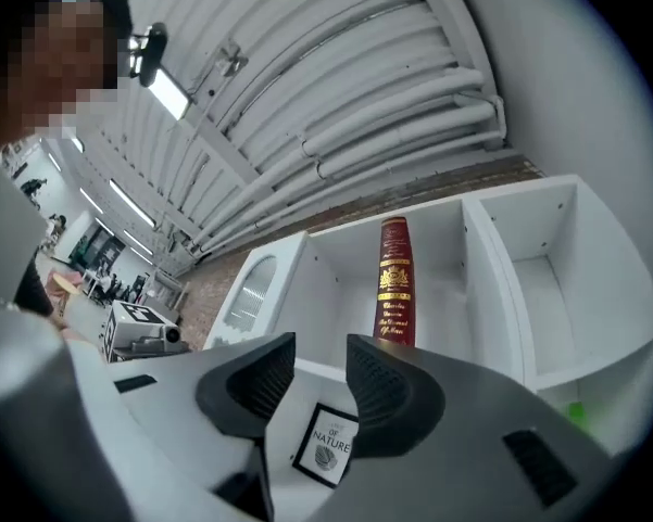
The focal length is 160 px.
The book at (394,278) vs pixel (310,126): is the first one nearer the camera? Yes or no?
Yes
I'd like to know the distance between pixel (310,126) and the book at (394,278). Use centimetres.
130.0 centimetres
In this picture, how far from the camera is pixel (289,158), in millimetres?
876 millimetres
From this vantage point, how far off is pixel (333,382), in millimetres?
406 millimetres
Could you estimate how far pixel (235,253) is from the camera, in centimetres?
183.8 centimetres
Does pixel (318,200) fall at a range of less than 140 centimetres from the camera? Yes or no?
Yes
